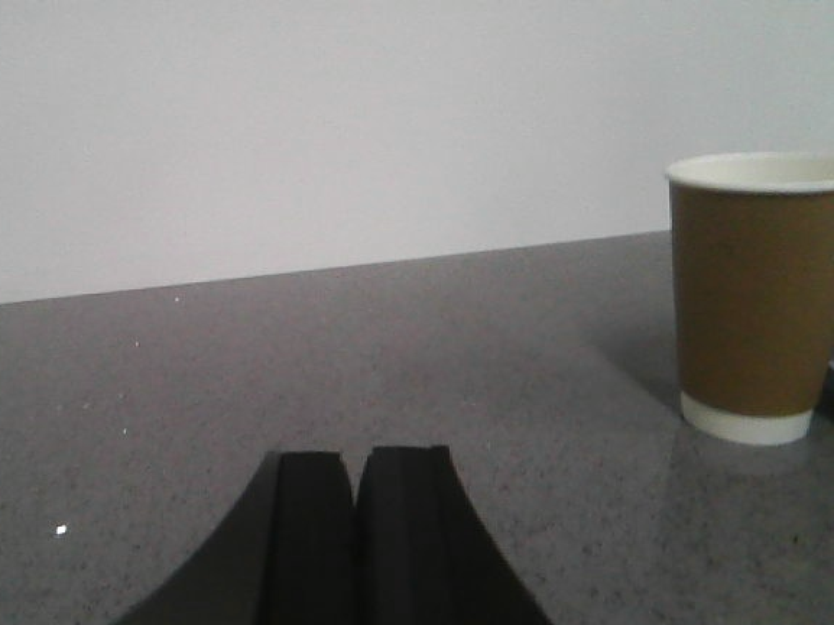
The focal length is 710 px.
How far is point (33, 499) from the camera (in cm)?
35.0
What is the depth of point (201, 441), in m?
0.392
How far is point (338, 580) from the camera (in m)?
0.085
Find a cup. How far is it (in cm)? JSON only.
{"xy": [752, 216], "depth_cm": 30.5}
